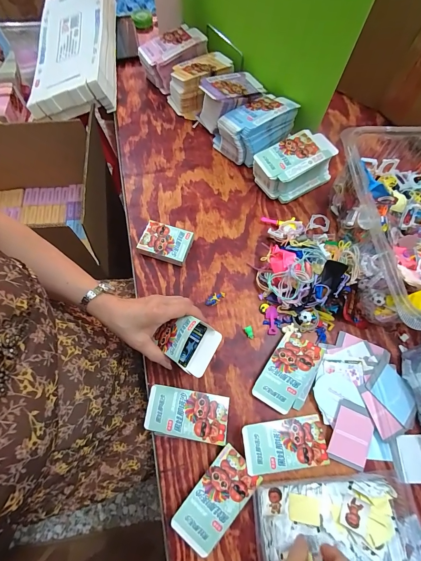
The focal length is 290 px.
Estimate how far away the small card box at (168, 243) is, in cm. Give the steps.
Edges: (141, 235), (189, 250)
Actual size ~ 9.6 cm
Size in pixels = sqrt((189 - 141)**2 + (250 - 235)**2) = 50 px
Depth = focal length * actual size / size in pixels = 290 * 9.6 / 50 = 55.7 cm
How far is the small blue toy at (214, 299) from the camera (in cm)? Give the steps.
Edges: (205, 304), (224, 293)
Actual size ~ 4.1 cm
Size in pixels = sqrt((224 - 205)**2 + (304 - 293)**2) = 22 px
Depth = focal length * actual size / size in pixels = 290 * 4.1 / 22 = 54.0 cm
